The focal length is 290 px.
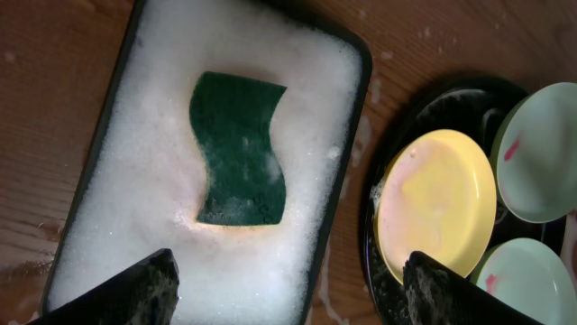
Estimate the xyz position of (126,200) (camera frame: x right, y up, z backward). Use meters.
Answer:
(-0.115, -0.026, -0.204)

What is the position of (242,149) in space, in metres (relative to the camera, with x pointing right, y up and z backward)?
(-0.038, 0.010, -0.224)

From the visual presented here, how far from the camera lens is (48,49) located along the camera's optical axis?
0.661 ft

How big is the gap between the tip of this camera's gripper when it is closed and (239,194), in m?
0.135

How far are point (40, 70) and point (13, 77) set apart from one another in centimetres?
1.5

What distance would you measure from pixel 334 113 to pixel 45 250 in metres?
0.243

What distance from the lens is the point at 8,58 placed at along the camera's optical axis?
0.194 meters

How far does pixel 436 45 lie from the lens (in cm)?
34.2

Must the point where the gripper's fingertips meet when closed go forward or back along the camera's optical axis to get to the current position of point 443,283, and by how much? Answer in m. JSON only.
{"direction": "back", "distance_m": 0.021}

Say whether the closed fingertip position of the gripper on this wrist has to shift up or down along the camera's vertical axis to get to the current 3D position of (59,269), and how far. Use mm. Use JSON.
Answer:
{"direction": "down", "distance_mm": 36}

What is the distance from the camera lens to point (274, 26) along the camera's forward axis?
0.785ft

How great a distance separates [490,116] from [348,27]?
0.749 feet

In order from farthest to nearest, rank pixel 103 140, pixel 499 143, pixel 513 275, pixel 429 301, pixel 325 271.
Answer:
pixel 513 275, pixel 499 143, pixel 325 271, pixel 103 140, pixel 429 301

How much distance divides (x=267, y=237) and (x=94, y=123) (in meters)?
0.157

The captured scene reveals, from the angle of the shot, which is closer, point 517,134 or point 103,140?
point 103,140

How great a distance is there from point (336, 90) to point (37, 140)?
0.228 m

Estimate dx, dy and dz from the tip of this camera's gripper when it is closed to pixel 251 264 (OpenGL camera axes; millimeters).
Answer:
(-31, -47, -139)

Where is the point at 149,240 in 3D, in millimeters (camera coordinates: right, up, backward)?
(-102, -55, -208)

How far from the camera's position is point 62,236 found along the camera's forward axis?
0.190 meters

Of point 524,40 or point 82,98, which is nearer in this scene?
point 82,98

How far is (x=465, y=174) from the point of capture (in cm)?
36.1

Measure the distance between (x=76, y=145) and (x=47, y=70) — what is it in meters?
0.054

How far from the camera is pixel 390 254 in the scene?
1.045ft

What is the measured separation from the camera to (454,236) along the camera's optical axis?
0.360 m

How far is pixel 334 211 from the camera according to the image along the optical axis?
0.259 meters

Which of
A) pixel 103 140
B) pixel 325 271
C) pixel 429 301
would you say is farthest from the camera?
pixel 325 271

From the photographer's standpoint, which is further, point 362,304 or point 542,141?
point 542,141
